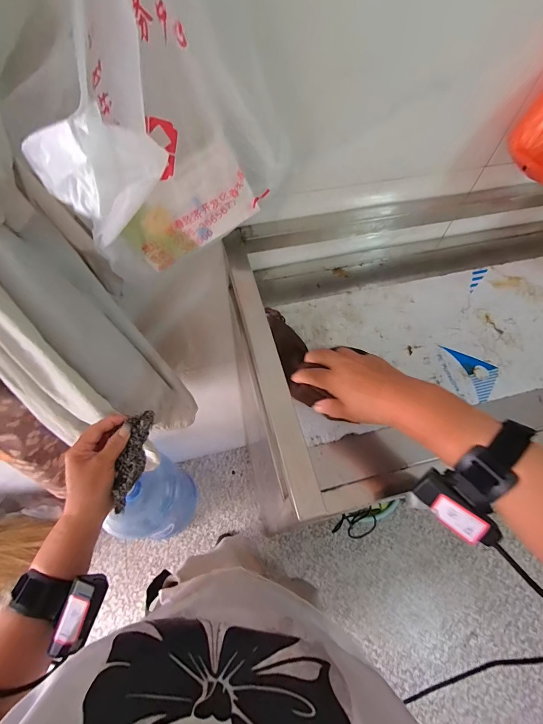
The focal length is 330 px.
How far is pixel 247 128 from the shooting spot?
1.067 ft

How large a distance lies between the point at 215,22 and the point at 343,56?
5.04 inches

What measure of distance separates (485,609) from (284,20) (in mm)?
1607

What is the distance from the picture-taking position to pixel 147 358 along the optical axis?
496mm

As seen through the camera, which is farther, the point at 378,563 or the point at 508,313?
the point at 378,563

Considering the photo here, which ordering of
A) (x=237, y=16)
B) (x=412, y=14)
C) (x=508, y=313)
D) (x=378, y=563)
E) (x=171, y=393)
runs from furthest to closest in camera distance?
1. (x=378, y=563)
2. (x=171, y=393)
3. (x=508, y=313)
4. (x=412, y=14)
5. (x=237, y=16)

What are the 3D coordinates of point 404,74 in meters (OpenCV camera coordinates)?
(0.133, -0.290, 0.333)

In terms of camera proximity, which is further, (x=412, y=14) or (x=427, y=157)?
(x=427, y=157)

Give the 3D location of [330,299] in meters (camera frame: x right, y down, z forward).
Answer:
(0.088, -0.093, 0.492)

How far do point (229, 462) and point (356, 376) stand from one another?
111.1 cm

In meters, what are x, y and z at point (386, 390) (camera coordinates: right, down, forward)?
(0.108, 0.027, 0.313)

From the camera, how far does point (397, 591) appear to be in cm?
113.9

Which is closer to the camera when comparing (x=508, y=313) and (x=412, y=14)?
(x=412, y=14)

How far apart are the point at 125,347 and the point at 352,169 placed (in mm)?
371

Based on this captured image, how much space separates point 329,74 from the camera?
0.323 m

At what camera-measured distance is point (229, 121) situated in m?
0.313

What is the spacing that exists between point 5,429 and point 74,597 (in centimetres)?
31.7

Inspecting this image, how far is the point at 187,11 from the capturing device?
24.2cm

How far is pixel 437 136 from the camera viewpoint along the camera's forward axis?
1.307 feet

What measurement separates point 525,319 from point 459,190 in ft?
0.691

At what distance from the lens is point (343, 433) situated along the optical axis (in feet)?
1.296

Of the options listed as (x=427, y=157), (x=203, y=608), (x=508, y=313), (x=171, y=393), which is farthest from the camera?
(x=171, y=393)

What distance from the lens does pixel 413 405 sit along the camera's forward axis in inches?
11.64
